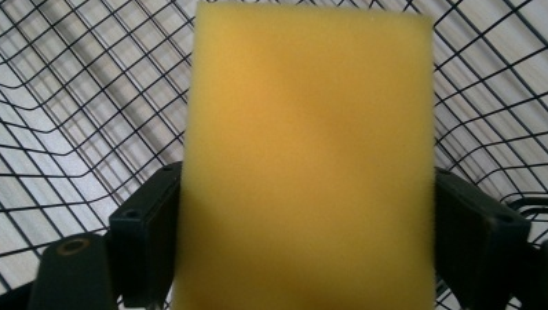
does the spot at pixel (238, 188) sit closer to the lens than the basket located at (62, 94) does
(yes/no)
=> yes
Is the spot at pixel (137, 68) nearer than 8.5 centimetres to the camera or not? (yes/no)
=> no
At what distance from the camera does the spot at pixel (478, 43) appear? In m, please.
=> 0.142 metres
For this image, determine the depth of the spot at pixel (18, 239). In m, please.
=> 0.130 metres
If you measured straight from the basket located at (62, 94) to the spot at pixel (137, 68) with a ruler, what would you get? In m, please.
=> 0.036 metres
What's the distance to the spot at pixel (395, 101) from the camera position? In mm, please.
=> 77 millimetres
